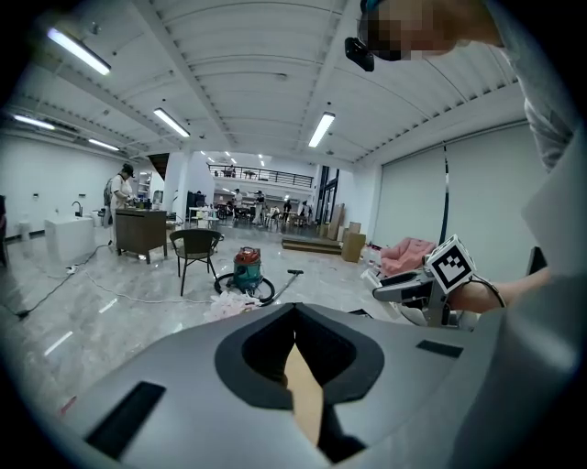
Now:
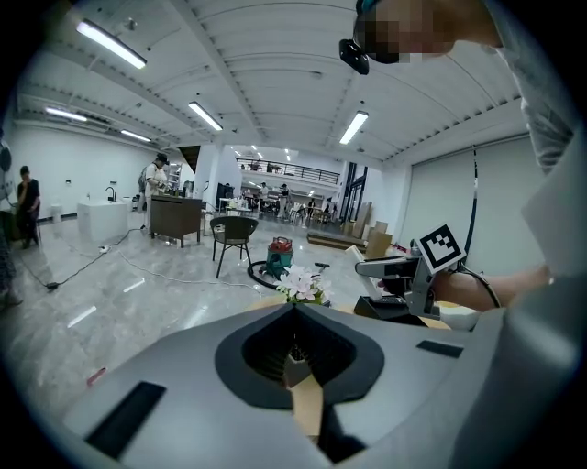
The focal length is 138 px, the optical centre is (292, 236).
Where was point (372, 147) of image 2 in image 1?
[342, 149]
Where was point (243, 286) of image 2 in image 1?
[208, 303]
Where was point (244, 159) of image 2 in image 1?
[217, 166]
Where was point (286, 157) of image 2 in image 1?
[260, 162]
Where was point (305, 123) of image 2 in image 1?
[274, 127]
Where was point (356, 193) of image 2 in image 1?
[329, 196]
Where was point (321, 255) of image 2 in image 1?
[295, 260]
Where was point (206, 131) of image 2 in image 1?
[175, 138]
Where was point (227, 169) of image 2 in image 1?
[198, 177]
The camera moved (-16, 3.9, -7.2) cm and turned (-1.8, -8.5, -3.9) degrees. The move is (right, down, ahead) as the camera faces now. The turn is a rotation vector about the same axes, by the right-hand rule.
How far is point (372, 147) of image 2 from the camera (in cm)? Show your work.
Same point in image 1: (342, 149)
Lens distortion: too large to triangulate
Depth ≈ 302.3 cm
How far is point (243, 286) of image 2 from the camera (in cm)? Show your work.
Same point in image 1: (208, 303)
Lens distortion: too large to triangulate
Depth ≈ 132.8 cm
